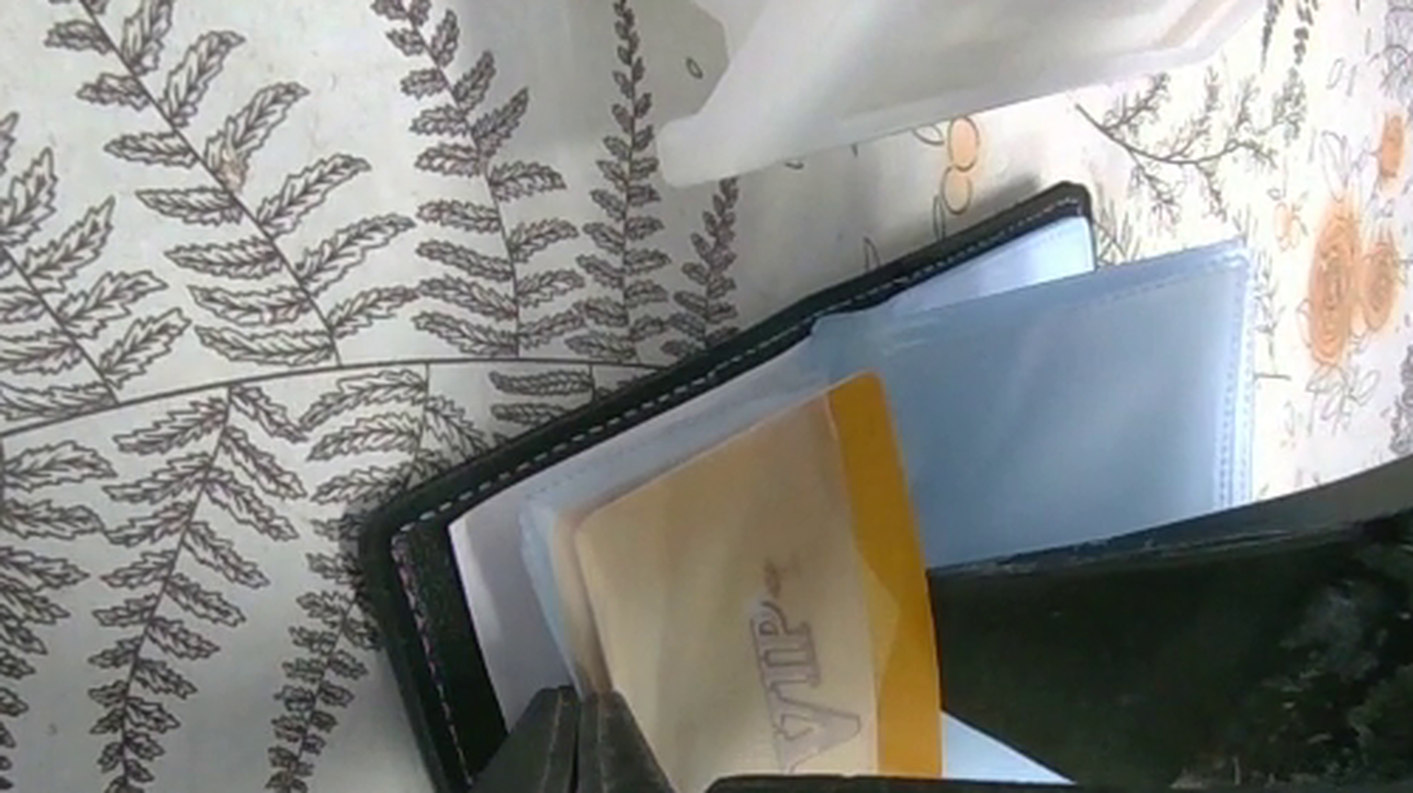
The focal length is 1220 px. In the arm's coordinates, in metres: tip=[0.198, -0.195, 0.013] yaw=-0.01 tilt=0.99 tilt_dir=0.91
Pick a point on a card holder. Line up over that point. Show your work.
Card holder: pixel (413, 591)
Where the gripper would land: (533, 699)
Gap right in the picture ≈ -0.020 m
Gap up in the picture ≈ 0.017 m
Picture right, in the arm's axes = (cos(yaw), sin(yaw)) = (cos(-0.01), sin(-0.01)) = (1.000, -0.010)
Picture up, in the arm's axes = (-sin(yaw), cos(yaw)) = (0.010, 1.000)
Move = gap right × picture right + gap up × picture up = -0.020 × (1.000, -0.010) + 0.017 × (0.010, 1.000) = (-0.020, 0.017) m
New position = tip + move = (0.198, -0.195) + (-0.020, 0.017) = (0.178, -0.178) m
Length of the move = √((-0.020)² + 0.017²) = 0.026 m
Lined up before moving (within 0.02 m)? 0.026 ≥ 0.02, so no
